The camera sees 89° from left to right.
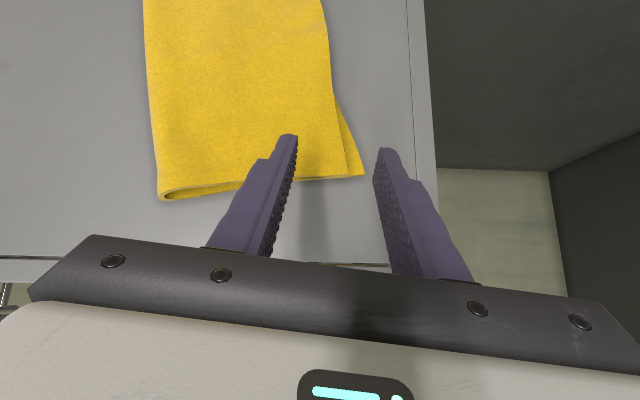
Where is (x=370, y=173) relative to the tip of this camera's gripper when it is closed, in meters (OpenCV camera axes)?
(0.033, 0.004, 0.071)

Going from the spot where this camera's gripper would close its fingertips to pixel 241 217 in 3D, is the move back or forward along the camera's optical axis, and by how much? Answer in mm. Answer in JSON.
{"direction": "back", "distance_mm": 94}

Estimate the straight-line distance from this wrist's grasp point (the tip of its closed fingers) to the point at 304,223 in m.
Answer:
0.077

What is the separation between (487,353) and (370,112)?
0.252m

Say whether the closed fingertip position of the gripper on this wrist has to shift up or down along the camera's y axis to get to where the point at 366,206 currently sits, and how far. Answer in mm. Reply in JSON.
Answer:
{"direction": "down", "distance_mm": 32}

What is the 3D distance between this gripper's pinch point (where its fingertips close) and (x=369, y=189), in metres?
0.076

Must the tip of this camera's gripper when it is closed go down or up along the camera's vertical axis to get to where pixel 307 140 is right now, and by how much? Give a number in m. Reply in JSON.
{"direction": "up", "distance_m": 0.024}

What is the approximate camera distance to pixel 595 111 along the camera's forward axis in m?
0.792

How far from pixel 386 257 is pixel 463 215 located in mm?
1011

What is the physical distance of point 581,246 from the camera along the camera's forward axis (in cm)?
105.8

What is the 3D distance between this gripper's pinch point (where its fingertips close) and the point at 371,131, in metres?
0.094

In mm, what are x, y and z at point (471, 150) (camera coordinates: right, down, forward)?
(485, -158, 1035)

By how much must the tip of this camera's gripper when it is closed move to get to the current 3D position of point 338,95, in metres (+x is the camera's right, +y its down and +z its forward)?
(0.006, -0.069, 0.088)

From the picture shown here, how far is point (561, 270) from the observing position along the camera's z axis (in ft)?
3.701

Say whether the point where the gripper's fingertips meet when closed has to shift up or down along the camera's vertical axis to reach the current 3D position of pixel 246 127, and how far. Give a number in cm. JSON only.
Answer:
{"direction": "up", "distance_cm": 3.5}

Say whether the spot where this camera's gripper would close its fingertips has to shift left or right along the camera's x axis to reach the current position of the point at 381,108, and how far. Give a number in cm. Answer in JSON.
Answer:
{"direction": "right", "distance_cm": 4.5}

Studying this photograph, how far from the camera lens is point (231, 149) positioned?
266 millimetres

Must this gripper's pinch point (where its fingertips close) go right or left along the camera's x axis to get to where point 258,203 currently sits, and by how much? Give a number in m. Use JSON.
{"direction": "left", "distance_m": 0.033}

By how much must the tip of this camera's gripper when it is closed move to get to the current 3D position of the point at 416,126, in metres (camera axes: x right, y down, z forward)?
(0.076, -0.040, 0.084)

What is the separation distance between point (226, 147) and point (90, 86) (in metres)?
0.138
